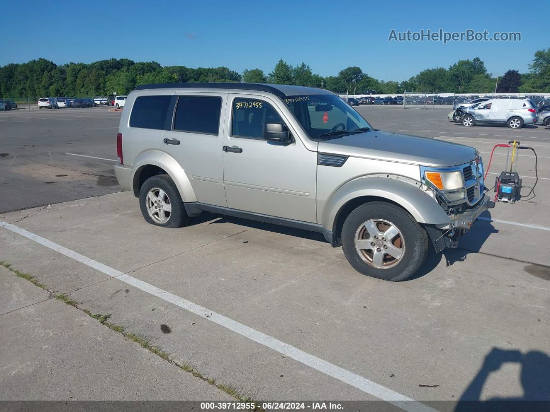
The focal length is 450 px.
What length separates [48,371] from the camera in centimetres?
331

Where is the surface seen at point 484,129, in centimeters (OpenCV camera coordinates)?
(1146, -416, 2484)

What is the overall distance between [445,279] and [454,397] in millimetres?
1999

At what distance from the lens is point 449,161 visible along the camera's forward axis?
15.1 feet

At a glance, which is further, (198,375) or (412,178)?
(412,178)

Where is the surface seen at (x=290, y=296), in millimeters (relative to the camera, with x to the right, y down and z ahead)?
(150, 885, 4461)

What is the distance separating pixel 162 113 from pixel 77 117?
3469 centimetres

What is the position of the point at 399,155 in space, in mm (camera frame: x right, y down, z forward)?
(1265, -518, 4633)

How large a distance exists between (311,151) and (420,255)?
5.24 ft

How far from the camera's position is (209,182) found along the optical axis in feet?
19.5

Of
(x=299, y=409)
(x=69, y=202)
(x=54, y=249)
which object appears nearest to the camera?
(x=299, y=409)

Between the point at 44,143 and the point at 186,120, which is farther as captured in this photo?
the point at 44,143

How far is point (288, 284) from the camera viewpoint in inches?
186

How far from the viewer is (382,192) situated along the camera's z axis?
14.9ft

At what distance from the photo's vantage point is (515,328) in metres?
3.83

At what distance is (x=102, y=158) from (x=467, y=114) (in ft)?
72.5

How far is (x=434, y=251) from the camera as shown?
564 centimetres

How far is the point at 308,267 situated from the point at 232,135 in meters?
1.89

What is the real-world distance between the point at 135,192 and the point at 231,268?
256cm

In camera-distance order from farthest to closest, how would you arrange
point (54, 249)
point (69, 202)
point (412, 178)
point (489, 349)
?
point (69, 202) → point (54, 249) → point (412, 178) → point (489, 349)

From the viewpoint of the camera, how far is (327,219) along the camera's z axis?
5008 millimetres

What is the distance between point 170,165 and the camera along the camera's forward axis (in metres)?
6.23

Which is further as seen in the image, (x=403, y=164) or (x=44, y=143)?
(x=44, y=143)
